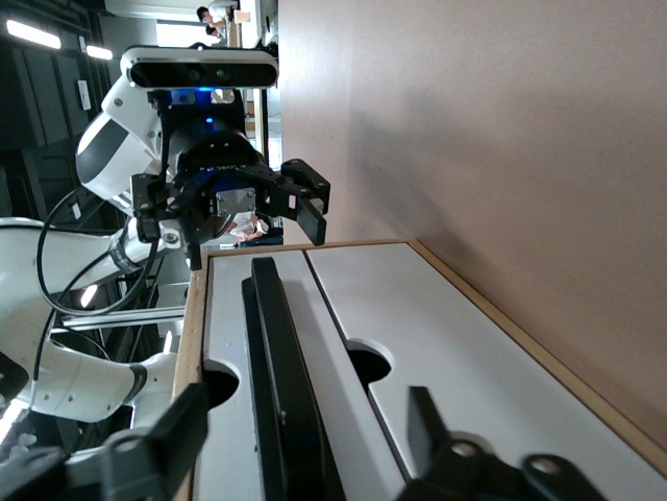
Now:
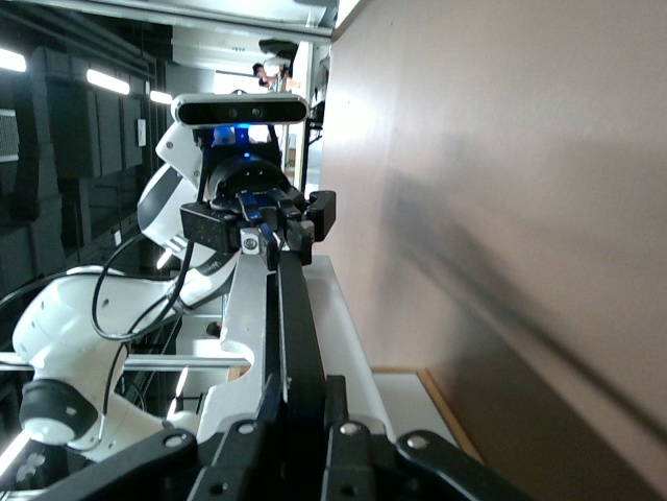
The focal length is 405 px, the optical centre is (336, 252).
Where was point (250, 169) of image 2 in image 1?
moved
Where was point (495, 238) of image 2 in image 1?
[489, 46]
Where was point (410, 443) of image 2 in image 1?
on the gripper
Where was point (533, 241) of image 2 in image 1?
[540, 19]
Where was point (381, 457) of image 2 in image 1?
on the gripper
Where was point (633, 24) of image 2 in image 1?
out of view
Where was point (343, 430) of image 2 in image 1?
on the gripper
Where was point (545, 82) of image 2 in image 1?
out of view
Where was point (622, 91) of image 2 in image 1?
out of view
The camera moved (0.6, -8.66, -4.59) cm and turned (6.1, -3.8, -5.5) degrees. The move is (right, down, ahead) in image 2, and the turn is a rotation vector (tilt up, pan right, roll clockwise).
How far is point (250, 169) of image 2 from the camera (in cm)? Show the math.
Match in image 1: it moved, so can't triangulate
Depth by eye ≈ 32.2 cm
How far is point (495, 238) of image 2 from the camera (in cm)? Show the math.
Match in image 1: (489, 46)
Lens distortion: small
Without the rotation = (489, 46) rotated by (-6.1, 3.8, 5.5) degrees = (530, 109)
Shift in y = 109 - 238 = -129 px
Pixels from centre = 109 - 252 = -143 px
Depth = (focal length × move down - pixels from centre × move ahead) / shift = (405 × (-8.66) - (-143) × (-4.59)) / (-129) = (-3507.3 - 656.37) / (-129) = -4163.67 / (-129) = 32.3 cm
